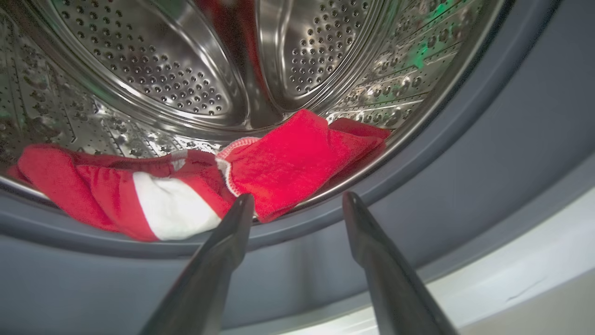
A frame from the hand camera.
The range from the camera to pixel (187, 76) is 357 millimeters.
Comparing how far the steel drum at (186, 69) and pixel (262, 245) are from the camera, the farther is the steel drum at (186, 69).
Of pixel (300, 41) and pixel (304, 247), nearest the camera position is pixel (304, 247).
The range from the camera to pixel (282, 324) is 122 millimeters.
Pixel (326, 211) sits 157 millimeters from the camera.
